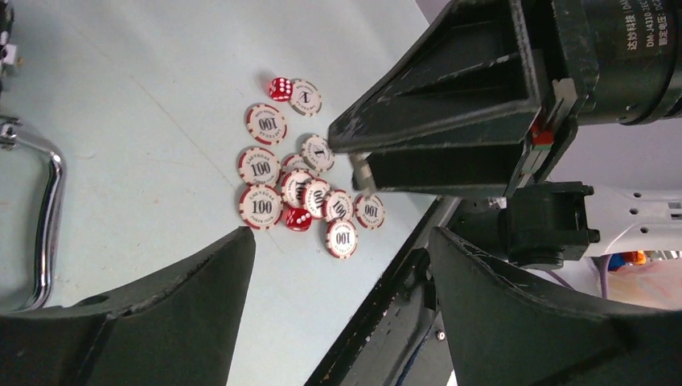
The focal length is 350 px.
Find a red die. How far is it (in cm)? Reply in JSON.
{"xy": [297, 216], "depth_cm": 30.9}
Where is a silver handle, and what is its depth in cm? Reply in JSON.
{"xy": [15, 137], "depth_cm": 19.6}
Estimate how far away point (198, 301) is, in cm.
9.3
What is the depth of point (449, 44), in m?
0.149
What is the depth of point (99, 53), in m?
0.257
